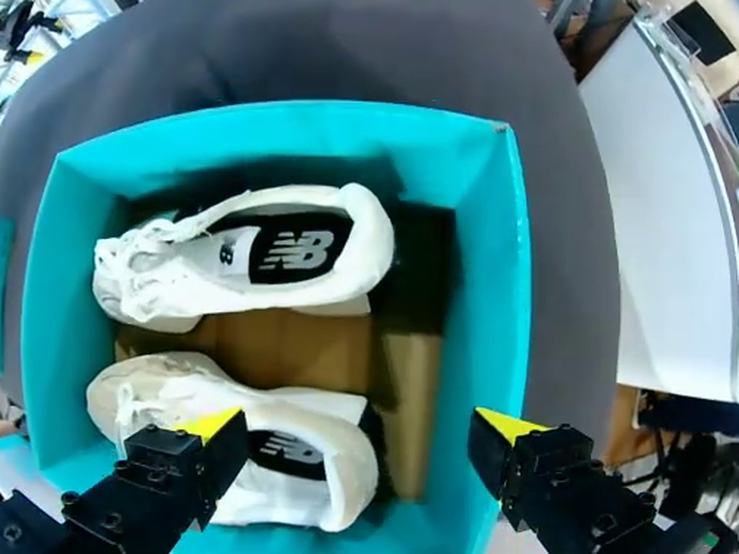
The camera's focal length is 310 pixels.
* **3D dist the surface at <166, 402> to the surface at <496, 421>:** 0.246 m.
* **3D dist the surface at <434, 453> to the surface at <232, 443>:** 0.216 m.
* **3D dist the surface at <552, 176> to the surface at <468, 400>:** 0.282 m.
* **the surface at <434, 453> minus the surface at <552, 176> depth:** -0.068 m.
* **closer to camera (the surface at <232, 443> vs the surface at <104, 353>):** The surface at <232, 443>.
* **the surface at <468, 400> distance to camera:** 0.193 m.
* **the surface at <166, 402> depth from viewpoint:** 0.202 m.
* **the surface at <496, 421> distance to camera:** 0.087 m.
